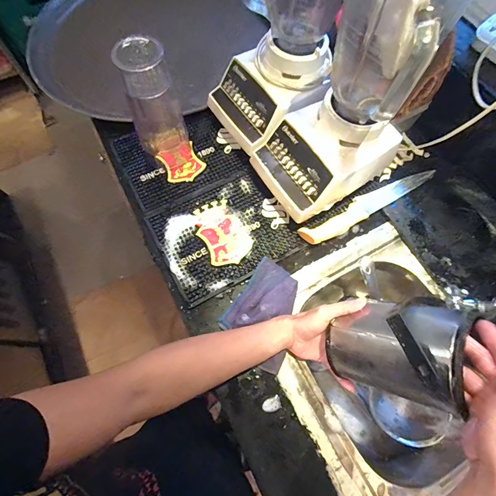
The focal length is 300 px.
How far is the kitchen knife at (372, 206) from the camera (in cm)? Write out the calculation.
Opposite edges: (304, 240), (431, 170)
Actual size across the view ≈ 27.0 cm
Size in pixels = sqrt((431 - 304)^2 + (240 - 170)^2) = 145 px
Depth = focal length * actual size / size in pixels = 300 * 27.0 / 145 = 55.9 cm
